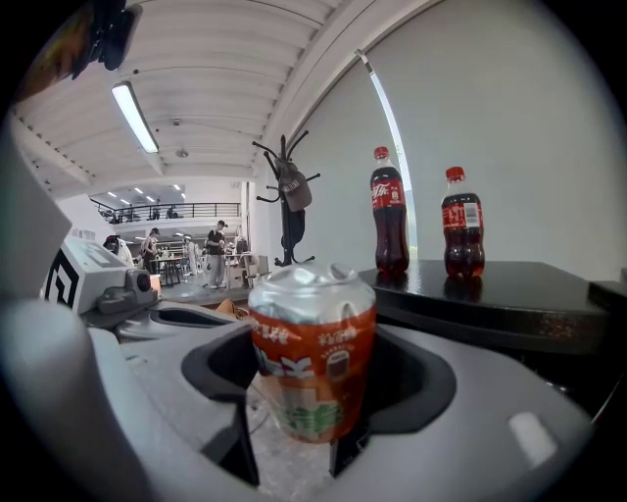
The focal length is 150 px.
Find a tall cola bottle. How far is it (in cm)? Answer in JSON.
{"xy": [389, 212], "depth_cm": 23.4}
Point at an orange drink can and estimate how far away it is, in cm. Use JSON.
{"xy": [311, 353], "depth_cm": 5.2}
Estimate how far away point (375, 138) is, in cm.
71.5
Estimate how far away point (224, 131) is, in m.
1.672
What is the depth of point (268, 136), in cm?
178.7
